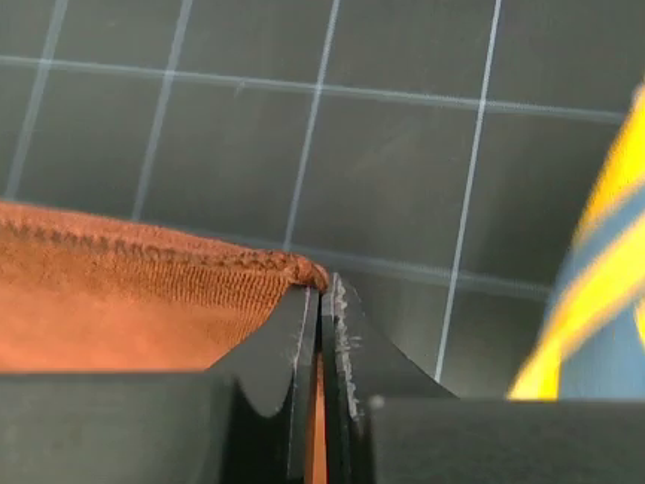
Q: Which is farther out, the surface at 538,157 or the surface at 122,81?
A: Of the surface at 538,157 and the surface at 122,81, the more remote from the camera is the surface at 122,81.
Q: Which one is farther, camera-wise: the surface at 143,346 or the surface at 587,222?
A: Ranking the surface at 143,346 and the surface at 587,222 by depth, the farther comes out as the surface at 587,222.
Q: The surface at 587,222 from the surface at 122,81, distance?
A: The straight-line distance between the surface at 587,222 and the surface at 122,81 is 32.9 centimeters.
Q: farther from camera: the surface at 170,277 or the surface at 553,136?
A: Out of the surface at 170,277 and the surface at 553,136, the one further from the camera is the surface at 553,136.
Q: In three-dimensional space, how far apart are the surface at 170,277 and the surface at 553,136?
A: In the real scene, the surface at 170,277 and the surface at 553,136 are separated by 26.2 centimeters, point to point.
